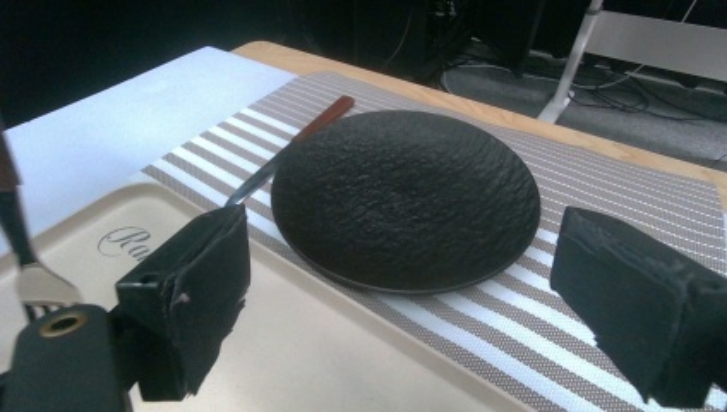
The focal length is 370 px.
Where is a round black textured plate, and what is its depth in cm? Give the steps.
Pixel: (407, 198)
Edge pixels: (273, 202), (539, 202)
Size in the image = 539 - 273 = 266 px
True size ≈ 20.1 cm
Distance = focal length · true size / size in the image = 370 · 20.1 / 266 = 28.0 cm
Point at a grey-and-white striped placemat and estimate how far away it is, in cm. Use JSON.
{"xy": [501, 325], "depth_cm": 23.3}
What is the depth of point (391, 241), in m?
0.271
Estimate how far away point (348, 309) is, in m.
0.233
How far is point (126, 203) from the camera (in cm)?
31.3
